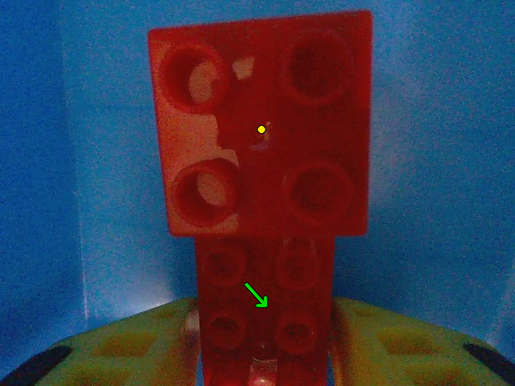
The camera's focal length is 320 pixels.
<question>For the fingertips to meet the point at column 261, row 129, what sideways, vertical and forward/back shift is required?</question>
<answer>0.1 centimeters left, 6.1 centimeters up and 2.4 centimeters back, relative to the hand.</answer>
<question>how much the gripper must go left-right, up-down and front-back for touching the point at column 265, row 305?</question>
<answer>Looks like 0.0 centimeters right, 1.8 centimeters up and 1.5 centimeters back.</answer>
